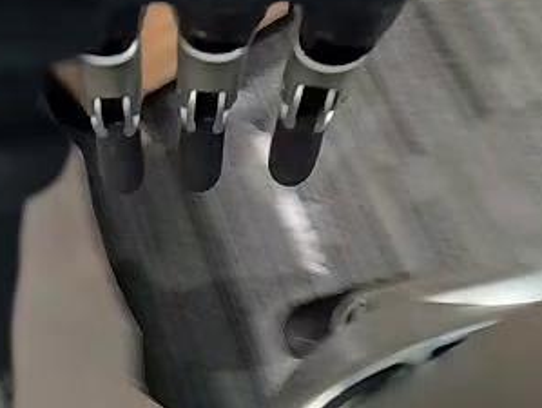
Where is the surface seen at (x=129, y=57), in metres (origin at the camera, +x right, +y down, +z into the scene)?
(-0.034, -0.035, 0.137)

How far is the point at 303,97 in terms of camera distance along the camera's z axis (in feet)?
0.519

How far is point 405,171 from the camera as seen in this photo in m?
0.699

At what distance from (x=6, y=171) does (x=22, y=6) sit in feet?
0.054

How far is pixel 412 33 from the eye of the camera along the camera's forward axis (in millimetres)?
769

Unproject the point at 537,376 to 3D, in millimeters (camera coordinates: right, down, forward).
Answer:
(58, 39, 129)

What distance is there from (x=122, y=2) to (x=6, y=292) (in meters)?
0.038

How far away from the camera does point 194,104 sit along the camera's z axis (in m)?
0.169

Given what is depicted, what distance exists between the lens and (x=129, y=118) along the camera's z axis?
0.517 ft

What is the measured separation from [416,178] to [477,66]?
14.7 centimetres

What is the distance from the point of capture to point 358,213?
27.34 inches

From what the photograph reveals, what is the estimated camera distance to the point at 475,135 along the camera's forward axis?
700 mm

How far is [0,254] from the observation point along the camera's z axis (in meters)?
0.064

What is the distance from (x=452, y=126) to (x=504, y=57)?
9.5cm

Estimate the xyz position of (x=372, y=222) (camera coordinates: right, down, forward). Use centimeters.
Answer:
(11.6, 2.4, 68.4)

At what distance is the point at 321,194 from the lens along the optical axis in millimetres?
713
